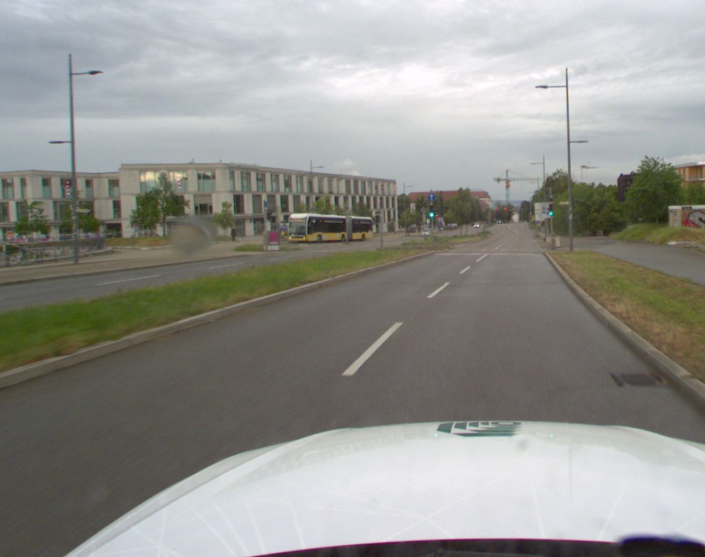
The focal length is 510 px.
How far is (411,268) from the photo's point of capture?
18.9 m

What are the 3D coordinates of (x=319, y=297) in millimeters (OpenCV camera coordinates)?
(-613, 385, 11868)

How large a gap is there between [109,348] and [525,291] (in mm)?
8049

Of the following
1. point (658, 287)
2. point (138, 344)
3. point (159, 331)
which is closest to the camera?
point (138, 344)

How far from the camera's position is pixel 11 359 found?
22.0ft

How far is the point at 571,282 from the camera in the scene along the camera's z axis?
11.8 m

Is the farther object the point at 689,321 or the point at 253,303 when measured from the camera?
the point at 253,303

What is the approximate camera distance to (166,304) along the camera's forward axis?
10.3 metres

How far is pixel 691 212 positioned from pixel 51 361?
41106 millimetres

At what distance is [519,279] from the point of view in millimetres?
13743

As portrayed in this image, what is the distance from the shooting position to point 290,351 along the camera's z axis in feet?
22.6

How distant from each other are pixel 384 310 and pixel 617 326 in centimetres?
419

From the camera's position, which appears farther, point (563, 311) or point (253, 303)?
point (253, 303)

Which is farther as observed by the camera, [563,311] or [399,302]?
[399,302]

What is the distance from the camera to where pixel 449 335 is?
7144 millimetres

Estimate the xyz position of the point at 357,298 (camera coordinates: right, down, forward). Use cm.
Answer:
(20, 41, 1125)

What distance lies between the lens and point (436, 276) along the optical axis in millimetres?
15547

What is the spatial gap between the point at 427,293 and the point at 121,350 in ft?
20.1

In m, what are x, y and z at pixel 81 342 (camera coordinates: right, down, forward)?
(-3.17, 0.73, 7.39)

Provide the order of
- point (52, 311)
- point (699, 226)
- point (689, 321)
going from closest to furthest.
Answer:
1. point (689, 321)
2. point (52, 311)
3. point (699, 226)

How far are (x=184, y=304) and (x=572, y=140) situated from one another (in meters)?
23.2

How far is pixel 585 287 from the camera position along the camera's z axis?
1092 cm

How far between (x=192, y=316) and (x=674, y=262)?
14.2 meters
